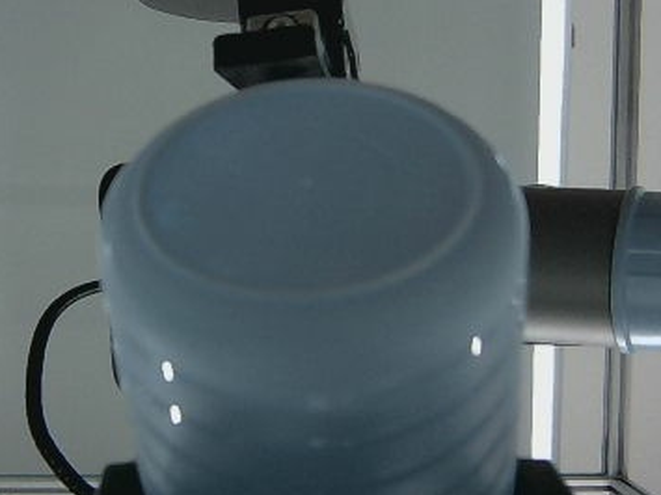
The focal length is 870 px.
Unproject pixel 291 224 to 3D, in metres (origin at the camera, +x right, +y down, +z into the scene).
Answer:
(-0.005, -0.003, 0.114)

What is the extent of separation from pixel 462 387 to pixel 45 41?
7.829 feet

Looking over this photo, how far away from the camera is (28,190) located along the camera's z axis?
2.327 metres

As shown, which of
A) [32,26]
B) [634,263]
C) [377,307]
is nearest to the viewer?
[377,307]

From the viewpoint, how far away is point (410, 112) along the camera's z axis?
121 millimetres

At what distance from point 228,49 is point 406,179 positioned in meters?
0.103

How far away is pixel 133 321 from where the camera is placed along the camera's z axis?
0.113m

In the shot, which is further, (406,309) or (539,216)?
(539,216)

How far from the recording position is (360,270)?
11.0 centimetres

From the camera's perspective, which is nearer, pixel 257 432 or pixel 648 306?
pixel 257 432

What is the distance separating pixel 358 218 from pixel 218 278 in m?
0.020

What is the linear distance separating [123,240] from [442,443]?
0.161ft

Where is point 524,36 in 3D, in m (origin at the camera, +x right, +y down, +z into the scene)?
(0.543, -0.594, 2.449)

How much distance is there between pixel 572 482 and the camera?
1.394m

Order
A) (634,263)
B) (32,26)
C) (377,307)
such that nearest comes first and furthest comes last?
1. (377,307)
2. (634,263)
3. (32,26)

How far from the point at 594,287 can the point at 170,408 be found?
0.325 m

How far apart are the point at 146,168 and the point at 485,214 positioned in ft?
0.152

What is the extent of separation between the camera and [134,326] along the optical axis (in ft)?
0.370

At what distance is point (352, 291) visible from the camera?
4.24 inches

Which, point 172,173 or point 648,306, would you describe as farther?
point 648,306

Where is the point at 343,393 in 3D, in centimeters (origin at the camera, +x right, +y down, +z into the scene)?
(0.1, 1.8, 10.7)

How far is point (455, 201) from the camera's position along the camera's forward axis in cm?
11.5

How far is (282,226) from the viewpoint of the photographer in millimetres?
114
